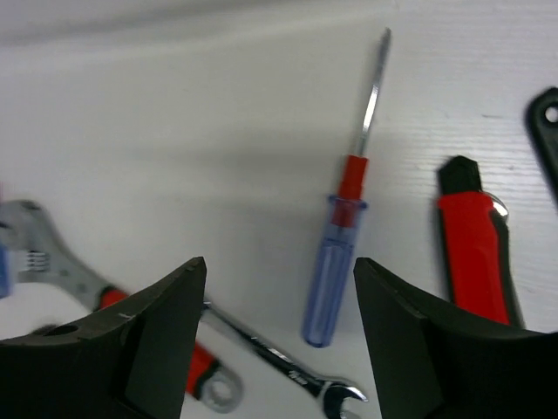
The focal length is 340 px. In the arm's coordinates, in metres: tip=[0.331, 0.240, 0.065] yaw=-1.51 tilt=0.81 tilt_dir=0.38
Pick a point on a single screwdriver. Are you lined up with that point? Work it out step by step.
Single screwdriver: at (336, 261)
Spot straight below the gripper: (316, 238)
Offset right in the picture ≈ 0.015 m
Offset up in the picture ≈ -0.011 m
Picture right, in the arm's axes = (cos(yaw), sin(yaw)) = (cos(-1.51), sin(-1.51)) = (0.061, -0.998)
Picture up, in the arm's axes = (-sin(yaw), cos(yaw)) = (0.998, 0.061)
Move = offset right × picture right + offset up × picture up = 0.015 × (0.061, -0.998) + (-0.011) × (0.998, 0.061) = (-0.010, -0.016) m
Target = tip + move = (0.331, 0.240) + (-0.010, -0.016) = (0.321, 0.224) m
Length of the move = √((-0.010)² + (-0.016)²) = 0.019 m
Lined up (within 0.02 m)? 0.019 < 0.02, so yes
